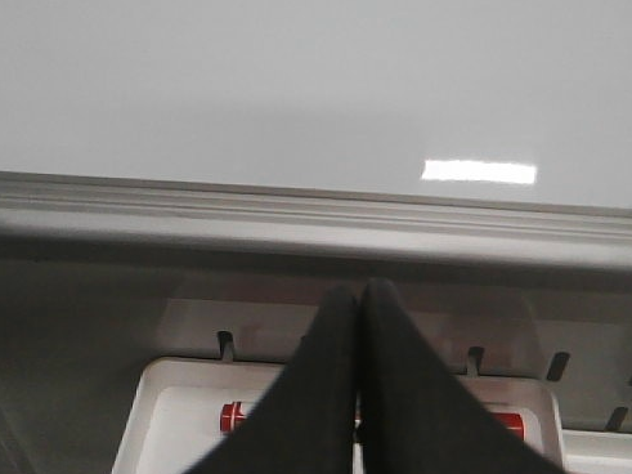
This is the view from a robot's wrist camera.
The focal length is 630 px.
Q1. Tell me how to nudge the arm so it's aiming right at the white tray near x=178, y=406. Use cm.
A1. Just 8.5 centimetres left and 14.4 centimetres down.

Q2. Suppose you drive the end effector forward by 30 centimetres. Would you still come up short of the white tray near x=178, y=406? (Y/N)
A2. N.

